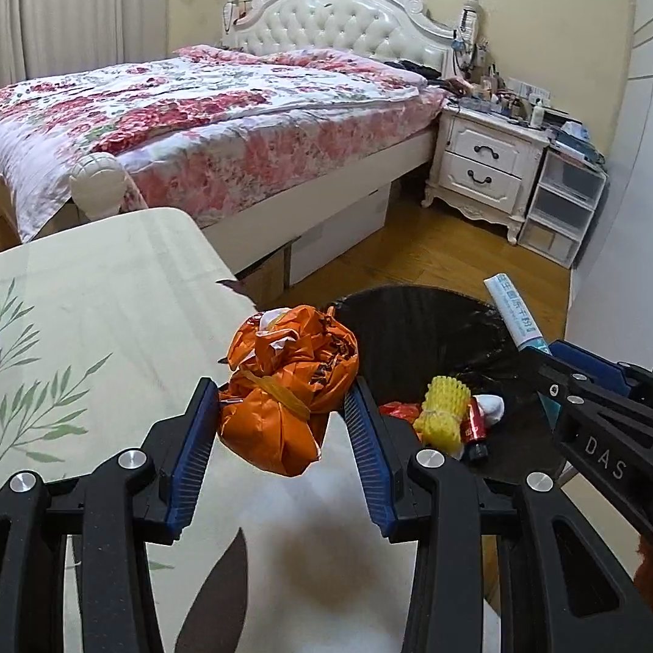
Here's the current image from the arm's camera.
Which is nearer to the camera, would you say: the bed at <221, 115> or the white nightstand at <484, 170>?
the bed
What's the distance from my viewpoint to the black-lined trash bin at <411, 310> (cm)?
40.1 cm
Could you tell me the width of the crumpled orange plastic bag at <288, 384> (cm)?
3.9 cm
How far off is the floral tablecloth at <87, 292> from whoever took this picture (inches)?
10.5 in
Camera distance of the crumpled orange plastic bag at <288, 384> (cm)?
10.5 cm
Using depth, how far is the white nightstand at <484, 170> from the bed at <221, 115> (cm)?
137.1 cm
